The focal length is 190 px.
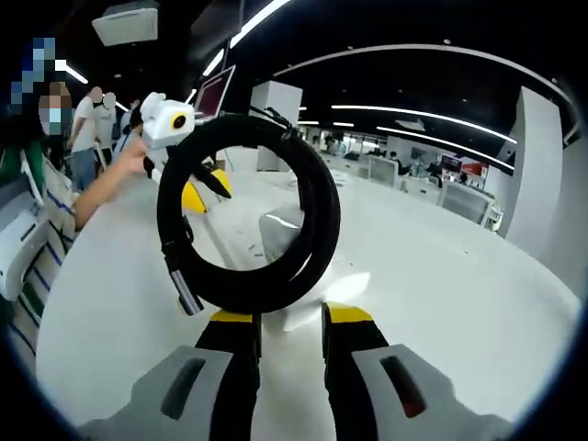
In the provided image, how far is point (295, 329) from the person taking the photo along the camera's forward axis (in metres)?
0.134

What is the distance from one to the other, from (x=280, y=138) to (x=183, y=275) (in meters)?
0.083

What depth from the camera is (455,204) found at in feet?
3.657

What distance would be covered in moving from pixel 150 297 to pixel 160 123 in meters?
0.226

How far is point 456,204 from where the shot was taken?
110.7 cm

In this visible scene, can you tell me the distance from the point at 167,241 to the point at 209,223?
0.183m

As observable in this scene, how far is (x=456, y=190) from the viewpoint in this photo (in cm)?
106.9

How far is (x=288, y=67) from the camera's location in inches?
132.03

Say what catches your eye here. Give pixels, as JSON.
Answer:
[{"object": "black cable coil", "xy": [249, 216]}]

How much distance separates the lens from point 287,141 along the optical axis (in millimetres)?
87

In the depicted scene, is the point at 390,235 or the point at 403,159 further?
the point at 403,159

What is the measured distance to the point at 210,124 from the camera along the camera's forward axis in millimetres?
87

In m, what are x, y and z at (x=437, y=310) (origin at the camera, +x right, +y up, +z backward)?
(0.160, -0.101, -0.153)

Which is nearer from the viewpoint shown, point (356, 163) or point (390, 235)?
point (390, 235)

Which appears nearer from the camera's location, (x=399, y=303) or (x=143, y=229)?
(x=399, y=303)

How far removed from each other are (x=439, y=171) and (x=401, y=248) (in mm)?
5055

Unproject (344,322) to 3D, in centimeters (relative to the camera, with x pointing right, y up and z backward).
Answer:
(2.5, -5.0, -8.2)

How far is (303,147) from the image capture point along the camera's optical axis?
3.44 inches
